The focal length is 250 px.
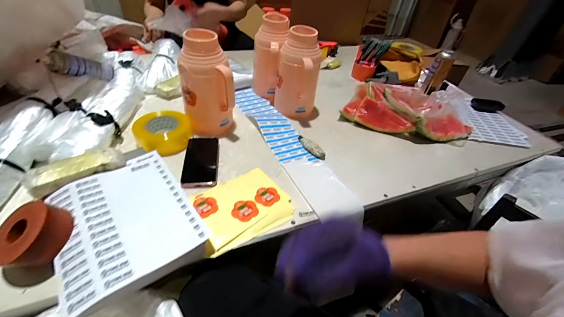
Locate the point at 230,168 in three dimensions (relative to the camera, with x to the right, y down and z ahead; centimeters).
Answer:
(-12.9, 2.5, 62.1)

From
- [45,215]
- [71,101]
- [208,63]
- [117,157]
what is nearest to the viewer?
[45,215]

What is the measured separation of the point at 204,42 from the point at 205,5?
654mm

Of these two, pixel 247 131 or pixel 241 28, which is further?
pixel 241 28

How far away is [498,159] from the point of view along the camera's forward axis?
776mm

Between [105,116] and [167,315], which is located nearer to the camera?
[167,315]

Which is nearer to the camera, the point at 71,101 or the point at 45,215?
the point at 45,215

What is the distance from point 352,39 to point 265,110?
3.447ft

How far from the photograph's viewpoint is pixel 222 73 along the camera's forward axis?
605 mm

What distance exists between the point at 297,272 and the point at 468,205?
1.553 m

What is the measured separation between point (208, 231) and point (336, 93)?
707mm

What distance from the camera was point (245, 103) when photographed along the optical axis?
85.0cm

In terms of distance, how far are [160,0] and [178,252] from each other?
129.1cm

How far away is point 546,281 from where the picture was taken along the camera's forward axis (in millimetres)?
229

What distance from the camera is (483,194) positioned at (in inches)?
32.15

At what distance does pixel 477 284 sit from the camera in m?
0.336

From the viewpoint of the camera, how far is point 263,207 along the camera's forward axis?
530mm

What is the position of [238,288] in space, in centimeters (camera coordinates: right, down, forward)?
(-8.0, 23.8, 45.8)

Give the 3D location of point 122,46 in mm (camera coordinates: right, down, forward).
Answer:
(-1062, -751, 1668)

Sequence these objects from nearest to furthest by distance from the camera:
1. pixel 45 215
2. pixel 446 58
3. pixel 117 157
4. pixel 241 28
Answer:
pixel 45 215
pixel 117 157
pixel 446 58
pixel 241 28

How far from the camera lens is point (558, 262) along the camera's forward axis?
0.225 m

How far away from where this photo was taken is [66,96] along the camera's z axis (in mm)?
677

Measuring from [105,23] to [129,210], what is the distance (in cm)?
166.9
